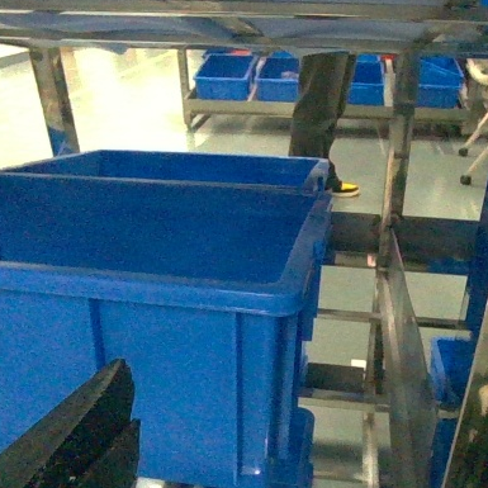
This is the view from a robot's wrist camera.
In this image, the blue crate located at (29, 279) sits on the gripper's left.
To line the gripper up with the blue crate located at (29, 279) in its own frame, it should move 0.183 m left and 0.105 m down.
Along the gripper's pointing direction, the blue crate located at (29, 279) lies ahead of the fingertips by 0.202 m.
